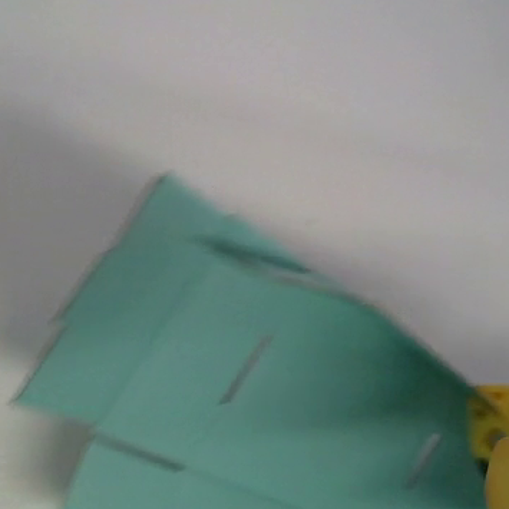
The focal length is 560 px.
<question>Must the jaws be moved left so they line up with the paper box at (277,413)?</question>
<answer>No.</answer>
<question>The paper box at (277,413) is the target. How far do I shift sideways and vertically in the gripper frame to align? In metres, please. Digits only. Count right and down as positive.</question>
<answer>[0.035, 0.089]</answer>
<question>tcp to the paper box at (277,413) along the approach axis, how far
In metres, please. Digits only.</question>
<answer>0.120</answer>
